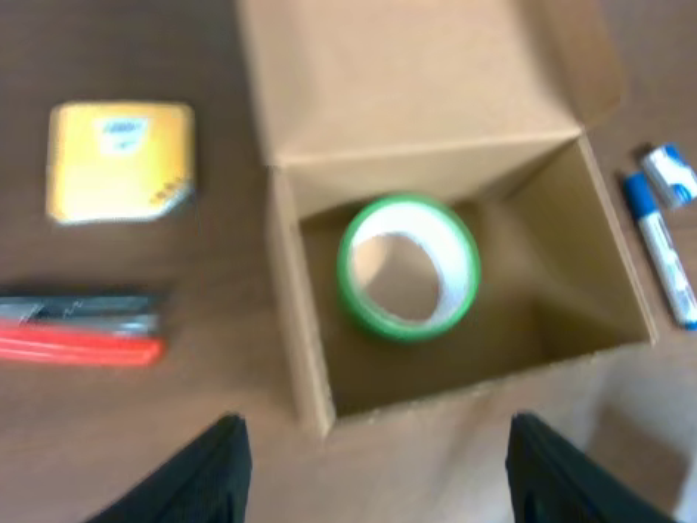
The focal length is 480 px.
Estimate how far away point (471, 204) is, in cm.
37.3
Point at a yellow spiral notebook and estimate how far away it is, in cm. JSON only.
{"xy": [120, 178], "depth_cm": 30.3}
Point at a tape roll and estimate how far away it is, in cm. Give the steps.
Pixel: (408, 216)
Endpoints: (408, 195), (408, 340)
Size in pixels = 340 - 195 = 145 px
Actual size ≈ 9.2 cm
Depth = focal length · actual size / size in pixels = 480 · 9.2 / 145 = 30.5 cm
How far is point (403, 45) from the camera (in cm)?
27.8
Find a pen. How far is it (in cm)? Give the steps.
Pixel: (641, 201)
Endpoints: (630, 176), (694, 330)
Size in pixels = √((694 - 630)² + (330 - 176)²) = 167 px
Actual size ≈ 13.9 cm
Depth = focal length · actual size / size in pixels = 480 · 13.9 / 167 = 40.0 cm
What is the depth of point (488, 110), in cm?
28.1
